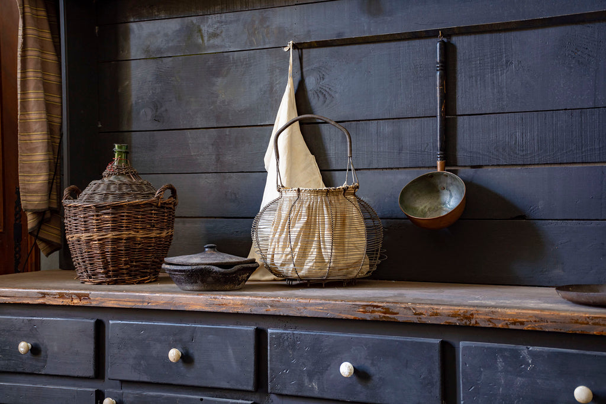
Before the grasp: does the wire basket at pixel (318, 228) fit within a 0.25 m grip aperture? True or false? false
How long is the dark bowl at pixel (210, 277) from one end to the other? 0.23 m
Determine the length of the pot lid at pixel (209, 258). 0.24 m
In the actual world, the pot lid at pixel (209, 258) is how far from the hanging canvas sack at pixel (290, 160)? 0.46 m
